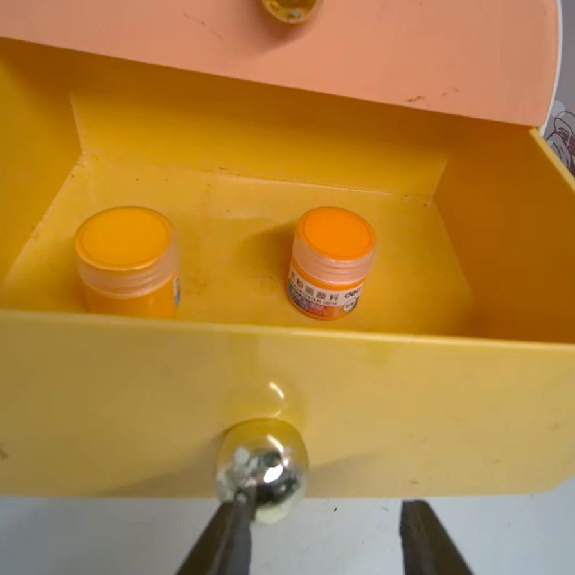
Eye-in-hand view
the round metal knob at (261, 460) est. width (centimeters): 2
